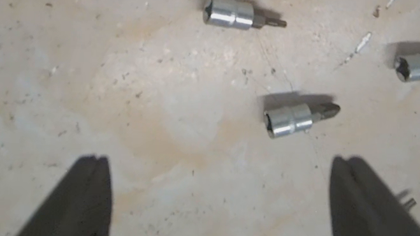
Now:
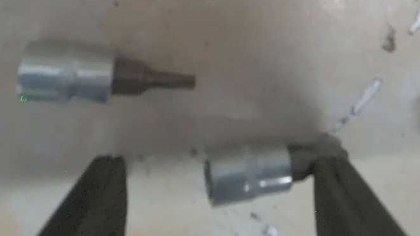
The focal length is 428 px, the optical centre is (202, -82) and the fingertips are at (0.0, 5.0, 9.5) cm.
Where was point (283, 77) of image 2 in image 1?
[325, 28]
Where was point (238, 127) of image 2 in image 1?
[300, 56]
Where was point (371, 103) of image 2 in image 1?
[365, 46]
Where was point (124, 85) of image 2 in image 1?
[257, 20]
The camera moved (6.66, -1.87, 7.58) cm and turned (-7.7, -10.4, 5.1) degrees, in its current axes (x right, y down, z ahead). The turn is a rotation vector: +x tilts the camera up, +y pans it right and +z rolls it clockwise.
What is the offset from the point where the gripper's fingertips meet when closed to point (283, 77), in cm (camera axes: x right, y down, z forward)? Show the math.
Match in image 1: (325, 28)
Lens distortion: small
Corrected for the turn = (325, 28) rotated by (7.7, 10.4, -5.1) degrees = (418, -41)
Disparity in x = 418 − 283 = 135 px
Pixels from centre = 418 − 202 = 216 px
Depth = (focal length × move right − pixels from centre × move ahead) ÷ disparity = (428 × 6.66 − 216 × 7.58) ÷ 135 = (2850.48 − 1637.28) ÷ 135 = 1213.2 ÷ 135 = 9.0 cm
Right of the camera ≈ 1.7 cm
Down from the camera ≈ 3.1 cm
From the fingertips = (right, down, depth) − fingertips = (1.7, 3.1, 9.0) − (0.0, 5.0, 9.5) = (1.7, -1.9, -0.5) cm
Between the fingers? no
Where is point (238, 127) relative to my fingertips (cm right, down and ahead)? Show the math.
Match in image 1: (300, 56)
Lens distortion: small
Corrected for the turn = (300, 56) rotated by (7.7, 10.4, -5.1) degrees = (391, -12)
Disparity in x = 391 − 238 = 153 px
Pixels from centre = 391 − 202 = 189 px
Depth = (focal length × move right − pixels from centre × move ahead) ÷ disparity = (428 × 6.66 − 189 × 7.58) ÷ 153 = (2850.48 − 1432.62) ÷ 153 = 1417.86 ÷ 153 = 9.3 cm
Right of the camera ≈ 0.8 cm
Down from the camera ≈ 4.2 cm
From the fingertips = (right, down, depth) − fingertips = (0.8, 4.2, 9.3) − (0.0, 5.0, 9.5) = (0.8, -0.8, -0.2) cm
Between the fingers? yes
